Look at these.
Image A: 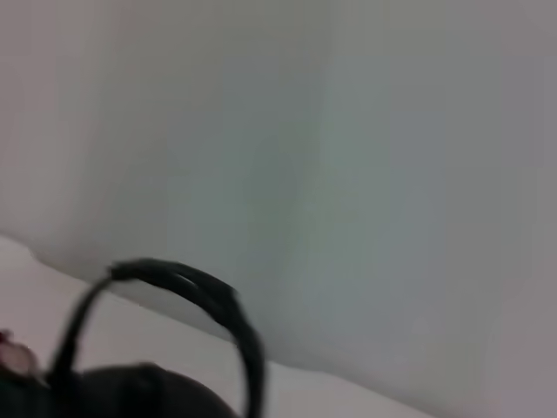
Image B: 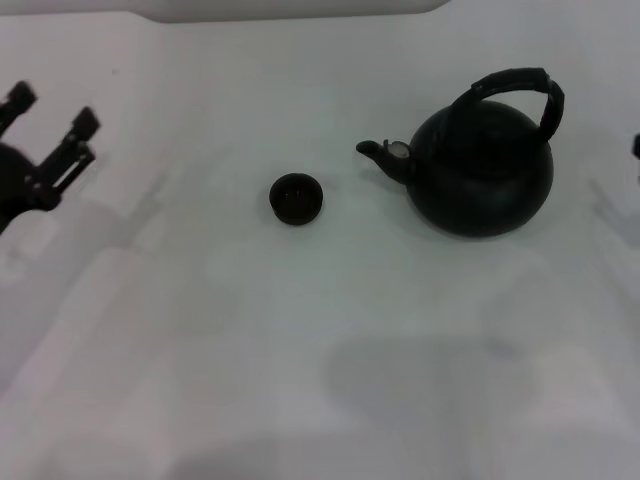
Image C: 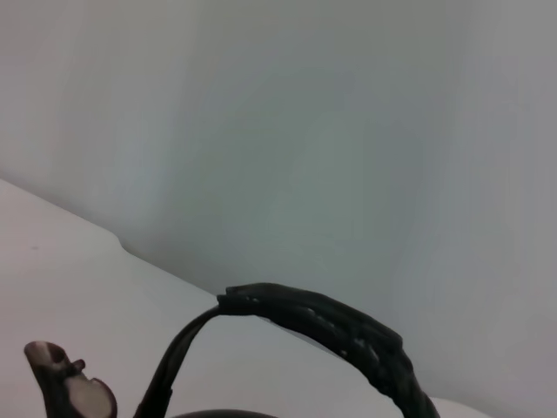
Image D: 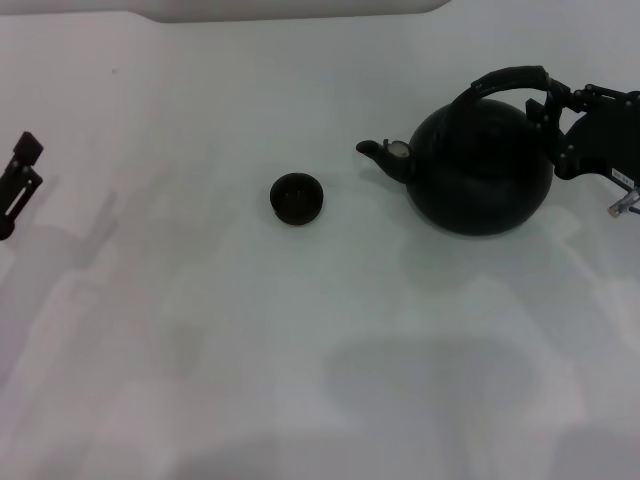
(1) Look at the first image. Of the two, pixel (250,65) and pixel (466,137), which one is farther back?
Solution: pixel (250,65)
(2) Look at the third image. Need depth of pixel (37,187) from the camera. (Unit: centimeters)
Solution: 68.1
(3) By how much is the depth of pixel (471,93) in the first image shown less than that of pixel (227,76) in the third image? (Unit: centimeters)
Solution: 8.0
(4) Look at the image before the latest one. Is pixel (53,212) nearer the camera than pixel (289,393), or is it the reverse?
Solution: pixel (289,393)
